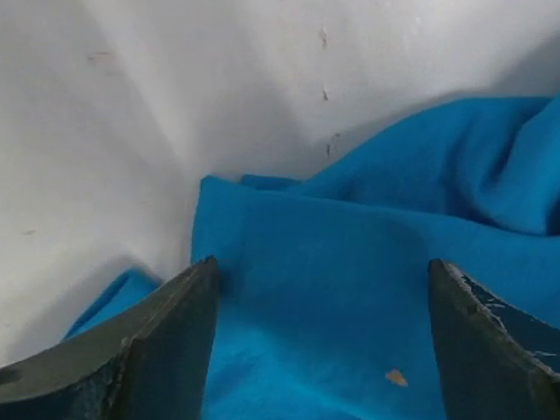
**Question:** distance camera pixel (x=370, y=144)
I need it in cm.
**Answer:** around 15.6 cm

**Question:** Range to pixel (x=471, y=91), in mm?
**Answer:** around 161 mm

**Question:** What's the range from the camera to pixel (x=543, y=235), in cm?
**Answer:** around 15.0 cm

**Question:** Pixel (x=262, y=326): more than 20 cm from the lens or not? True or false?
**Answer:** false

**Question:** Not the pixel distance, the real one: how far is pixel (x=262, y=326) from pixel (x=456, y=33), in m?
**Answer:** around 0.098 m

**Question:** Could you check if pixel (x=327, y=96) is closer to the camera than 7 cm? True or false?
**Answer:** false

